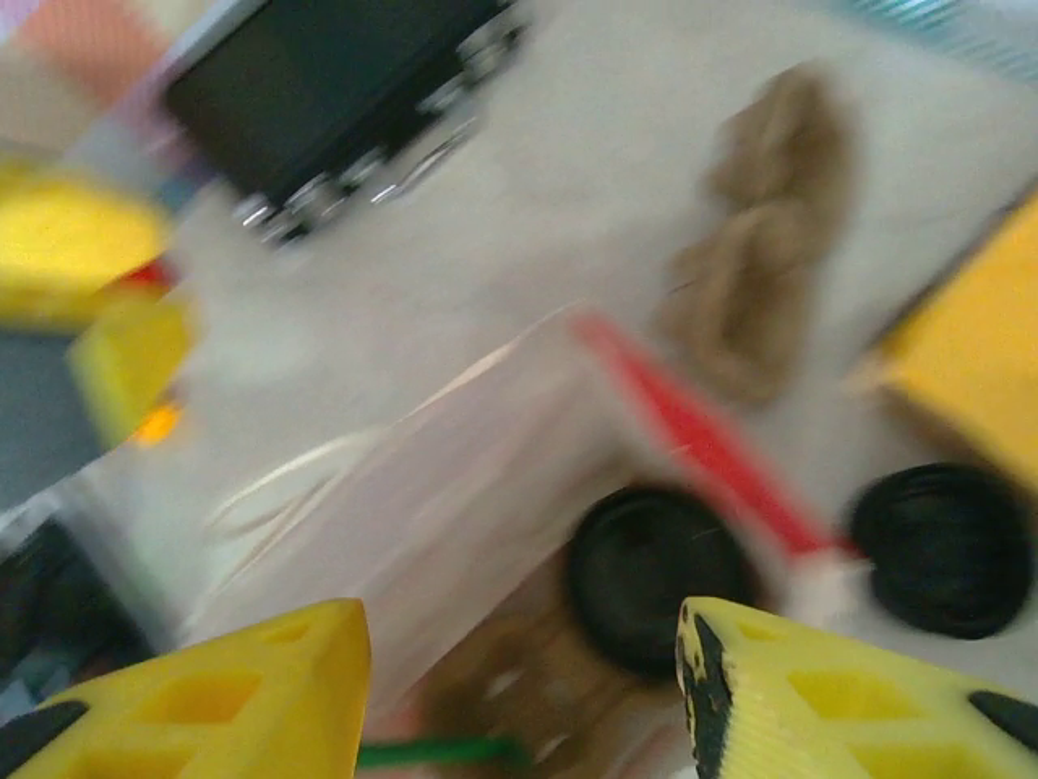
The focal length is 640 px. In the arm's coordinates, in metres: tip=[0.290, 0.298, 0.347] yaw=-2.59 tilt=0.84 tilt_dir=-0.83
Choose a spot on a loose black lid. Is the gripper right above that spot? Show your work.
Loose black lid: pixel (944, 550)
Spot straight below the gripper: (619, 633)
Offset right in the image: about 0.175 m
Offset up in the image: about 0.042 m
Image right, in the arm's axes = (cos(yaw), sin(yaw)) = (cos(-2.59), sin(-2.59)) = (-0.852, -0.524)
Image up, in the arm's axes = (-sin(yaw), cos(yaw)) = (0.524, -0.852)
Move = offset right * image right + offset up * image up = 0.175 * (-0.852, -0.524) + 0.042 * (0.524, -0.852) = (-0.127, -0.127) m
Target = tip + move = (0.290, 0.298) + (-0.127, -0.127) = (0.163, 0.171) m
Distance to move = sqrt((-0.127)^2 + (-0.127)^2) = 0.180 m
Lined up (within 0.02 m)? 0.180 >= 0.02, so no
